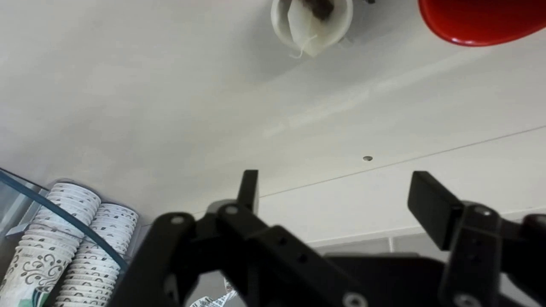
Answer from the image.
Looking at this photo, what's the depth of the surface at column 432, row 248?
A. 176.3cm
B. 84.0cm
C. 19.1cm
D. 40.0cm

D

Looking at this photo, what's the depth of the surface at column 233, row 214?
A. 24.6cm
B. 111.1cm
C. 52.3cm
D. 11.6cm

D

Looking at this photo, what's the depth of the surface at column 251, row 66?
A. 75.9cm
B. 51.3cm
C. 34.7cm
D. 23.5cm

C

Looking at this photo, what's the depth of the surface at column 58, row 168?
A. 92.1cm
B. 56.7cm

B

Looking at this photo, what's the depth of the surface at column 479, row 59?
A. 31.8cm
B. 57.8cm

A

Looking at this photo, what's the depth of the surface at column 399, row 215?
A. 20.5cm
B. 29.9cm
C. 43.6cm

C

